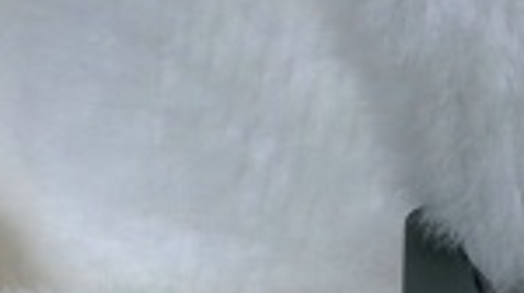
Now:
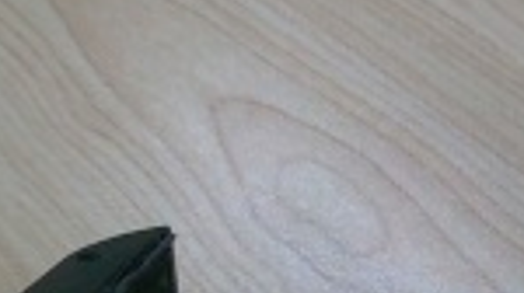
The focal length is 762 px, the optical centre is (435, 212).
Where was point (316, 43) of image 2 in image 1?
out of view
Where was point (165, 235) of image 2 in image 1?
on the gripper
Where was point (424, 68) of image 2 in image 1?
out of view
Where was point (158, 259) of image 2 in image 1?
on the gripper
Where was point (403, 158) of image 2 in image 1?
out of view
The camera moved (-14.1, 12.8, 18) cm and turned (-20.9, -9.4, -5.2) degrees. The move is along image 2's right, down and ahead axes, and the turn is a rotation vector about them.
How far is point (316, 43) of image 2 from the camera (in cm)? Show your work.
In image 1: out of view, so can't triangulate
Depth by eye ~ 15.3 cm
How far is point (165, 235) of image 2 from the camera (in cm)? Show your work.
In image 1: it moves with the camera, so can't triangulate
Depth by eye ~ 8.9 cm
